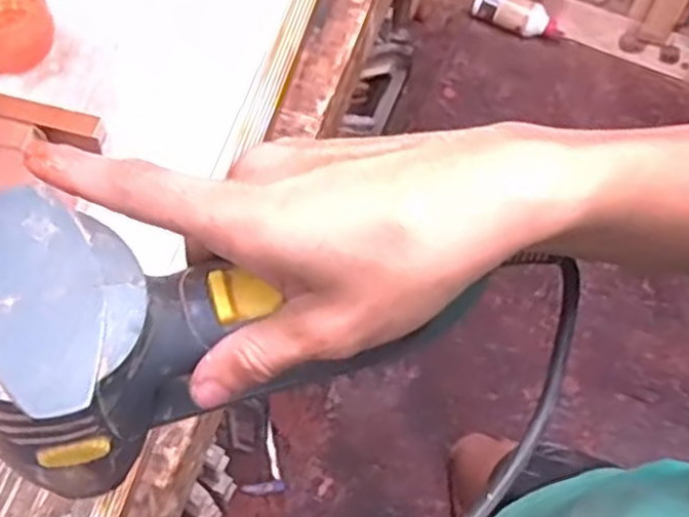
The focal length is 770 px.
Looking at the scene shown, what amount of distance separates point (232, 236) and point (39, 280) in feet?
0.211

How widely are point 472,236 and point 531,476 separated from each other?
0.491m

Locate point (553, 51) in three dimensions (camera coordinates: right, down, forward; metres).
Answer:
(0.440, -0.431, 1.766)

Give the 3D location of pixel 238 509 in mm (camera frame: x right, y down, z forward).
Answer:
(-182, 430, 1271)

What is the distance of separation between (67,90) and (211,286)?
1.403 feet

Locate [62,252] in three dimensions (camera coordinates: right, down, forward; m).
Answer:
(-0.093, -0.001, 0.250)

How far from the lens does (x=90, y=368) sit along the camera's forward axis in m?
0.237

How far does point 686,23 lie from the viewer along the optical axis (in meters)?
1.801

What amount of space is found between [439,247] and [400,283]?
0.054 feet

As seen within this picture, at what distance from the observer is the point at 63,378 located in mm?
232

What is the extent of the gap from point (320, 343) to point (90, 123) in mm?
418

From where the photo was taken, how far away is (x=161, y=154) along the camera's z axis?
0.623 metres

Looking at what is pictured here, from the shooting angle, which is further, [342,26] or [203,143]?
[342,26]

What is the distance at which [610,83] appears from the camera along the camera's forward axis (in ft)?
5.690

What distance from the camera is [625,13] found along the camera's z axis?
1820mm

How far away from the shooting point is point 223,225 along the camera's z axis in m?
0.247

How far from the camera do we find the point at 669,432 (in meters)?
1.421

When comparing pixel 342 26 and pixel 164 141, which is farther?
pixel 342 26

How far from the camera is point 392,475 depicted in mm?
1339

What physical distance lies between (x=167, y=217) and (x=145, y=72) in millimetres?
436
